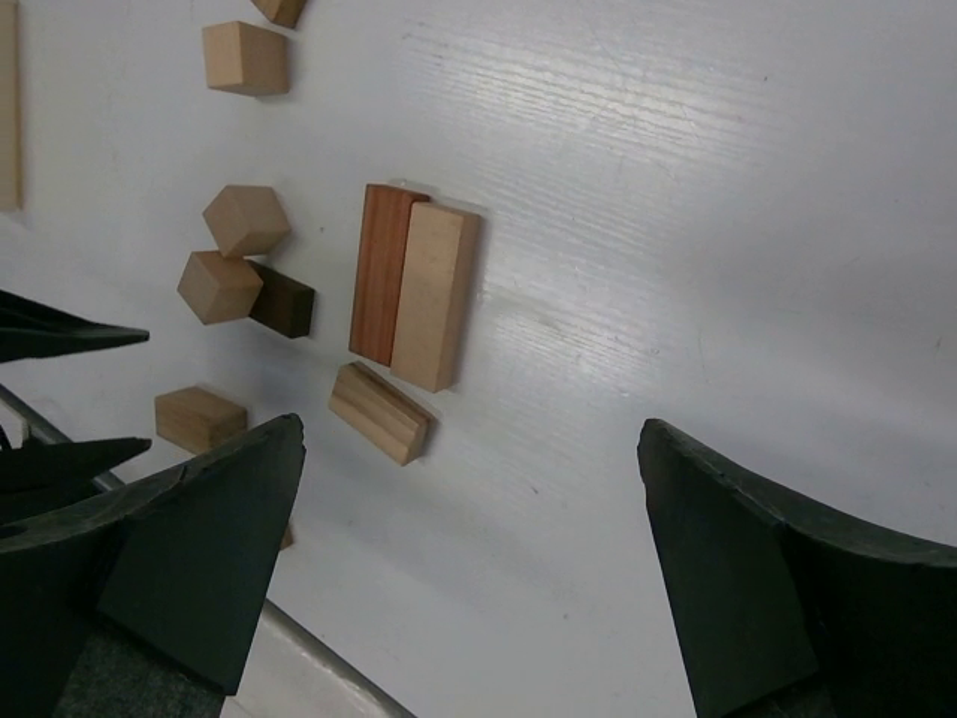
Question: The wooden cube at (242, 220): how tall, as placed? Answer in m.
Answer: 0.030 m.

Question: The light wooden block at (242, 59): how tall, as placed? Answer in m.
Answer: 0.030 m.

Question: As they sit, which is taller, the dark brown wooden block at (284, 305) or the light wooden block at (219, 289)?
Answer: The light wooden block.

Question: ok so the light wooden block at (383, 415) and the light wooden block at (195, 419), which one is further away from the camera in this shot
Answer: The light wooden block at (195, 419).

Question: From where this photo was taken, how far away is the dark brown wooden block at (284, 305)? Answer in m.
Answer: 0.336 m.

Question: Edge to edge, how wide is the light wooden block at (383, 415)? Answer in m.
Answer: 0.032 m.

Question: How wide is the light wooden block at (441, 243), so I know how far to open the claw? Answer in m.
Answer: 0.032 m.

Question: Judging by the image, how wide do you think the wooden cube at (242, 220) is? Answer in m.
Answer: 0.041 m.

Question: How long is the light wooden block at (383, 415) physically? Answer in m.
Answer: 0.061 m.

